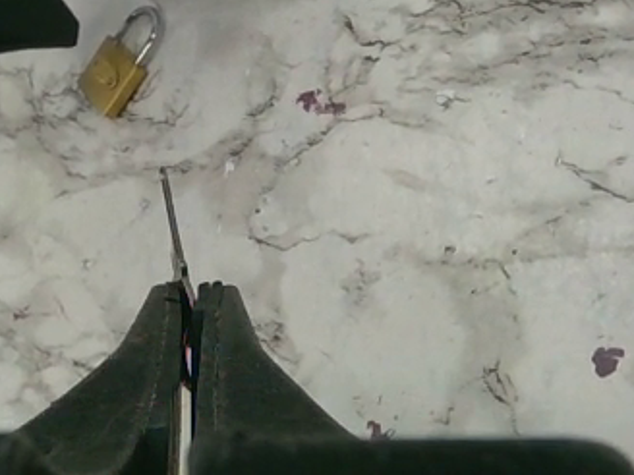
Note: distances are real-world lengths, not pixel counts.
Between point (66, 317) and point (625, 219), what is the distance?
261 millimetres

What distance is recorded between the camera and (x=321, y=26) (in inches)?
12.54

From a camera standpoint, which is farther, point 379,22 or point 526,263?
point 379,22

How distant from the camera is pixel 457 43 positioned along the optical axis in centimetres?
28.1

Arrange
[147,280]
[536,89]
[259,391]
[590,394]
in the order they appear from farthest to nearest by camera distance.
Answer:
[147,280] > [536,89] > [590,394] > [259,391]

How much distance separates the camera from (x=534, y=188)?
25.4 centimetres

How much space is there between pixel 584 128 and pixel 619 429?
0.092 meters

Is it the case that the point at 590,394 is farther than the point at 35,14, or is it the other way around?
the point at 35,14

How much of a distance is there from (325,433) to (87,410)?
0.092ft

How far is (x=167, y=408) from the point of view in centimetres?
8.7

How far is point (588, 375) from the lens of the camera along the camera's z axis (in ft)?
0.766

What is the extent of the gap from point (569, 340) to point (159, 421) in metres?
0.181

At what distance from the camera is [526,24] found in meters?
0.267

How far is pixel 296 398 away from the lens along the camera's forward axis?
91 mm

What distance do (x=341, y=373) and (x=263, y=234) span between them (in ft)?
0.222

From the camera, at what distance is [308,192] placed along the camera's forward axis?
30.5 cm

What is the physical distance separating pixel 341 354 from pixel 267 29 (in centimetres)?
15.0

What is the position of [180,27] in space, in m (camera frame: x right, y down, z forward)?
(-0.068, -0.105, 0.369)

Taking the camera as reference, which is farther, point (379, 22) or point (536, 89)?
point (379, 22)

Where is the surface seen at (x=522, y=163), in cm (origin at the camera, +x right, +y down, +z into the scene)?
(6.7, -2.5, 25.8)

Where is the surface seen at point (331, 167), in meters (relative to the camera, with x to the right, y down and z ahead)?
(0.005, -0.028, 0.301)

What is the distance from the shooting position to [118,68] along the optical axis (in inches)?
14.69

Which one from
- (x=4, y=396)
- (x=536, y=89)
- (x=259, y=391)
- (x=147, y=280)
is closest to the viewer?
(x=259, y=391)
